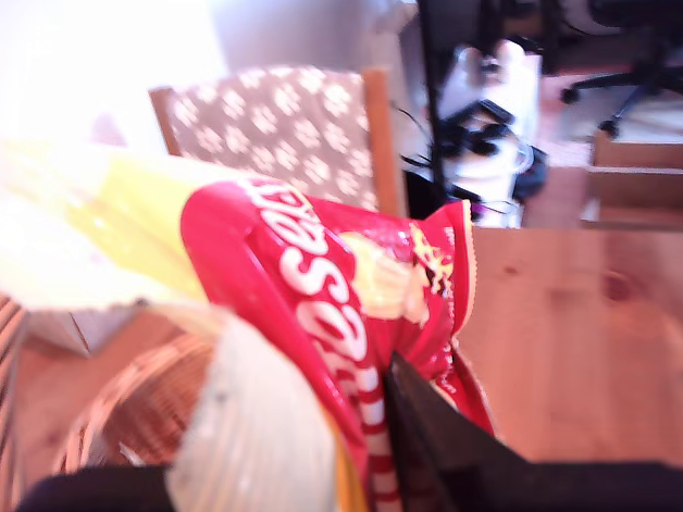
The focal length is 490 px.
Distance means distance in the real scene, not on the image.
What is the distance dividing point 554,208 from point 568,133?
0.635 m

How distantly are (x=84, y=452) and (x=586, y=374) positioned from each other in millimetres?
352

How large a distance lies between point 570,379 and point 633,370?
47 mm

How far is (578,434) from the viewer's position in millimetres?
346

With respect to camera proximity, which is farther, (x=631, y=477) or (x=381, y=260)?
(x=381, y=260)

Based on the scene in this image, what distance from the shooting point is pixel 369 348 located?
10.5 centimetres

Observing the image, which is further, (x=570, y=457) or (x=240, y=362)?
(x=570, y=457)

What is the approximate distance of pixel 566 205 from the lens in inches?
63.82

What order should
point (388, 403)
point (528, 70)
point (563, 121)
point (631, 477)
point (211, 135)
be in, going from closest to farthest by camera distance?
1. point (631, 477)
2. point (388, 403)
3. point (211, 135)
4. point (528, 70)
5. point (563, 121)

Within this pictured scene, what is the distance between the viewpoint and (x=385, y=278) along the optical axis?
0.122 m

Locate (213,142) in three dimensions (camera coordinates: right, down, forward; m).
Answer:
(-0.167, -0.148, 0.650)

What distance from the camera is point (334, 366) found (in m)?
0.101

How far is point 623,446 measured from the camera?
33.2 cm

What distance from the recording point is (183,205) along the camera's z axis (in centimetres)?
9.6

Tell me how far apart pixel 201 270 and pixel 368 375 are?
4.0 centimetres

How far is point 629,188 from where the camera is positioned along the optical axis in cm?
156.7

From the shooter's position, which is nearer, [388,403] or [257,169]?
[388,403]

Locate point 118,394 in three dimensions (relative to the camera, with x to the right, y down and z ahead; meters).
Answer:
(-0.141, 0.087, 0.313)

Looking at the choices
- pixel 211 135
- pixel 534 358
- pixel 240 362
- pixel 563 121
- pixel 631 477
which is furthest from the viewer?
pixel 563 121

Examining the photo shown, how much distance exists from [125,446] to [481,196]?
105.1 cm

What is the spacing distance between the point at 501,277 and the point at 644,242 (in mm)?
142

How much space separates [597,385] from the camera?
0.372m

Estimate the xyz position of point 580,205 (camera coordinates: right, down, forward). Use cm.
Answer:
(78.1, -16.4, 160.8)
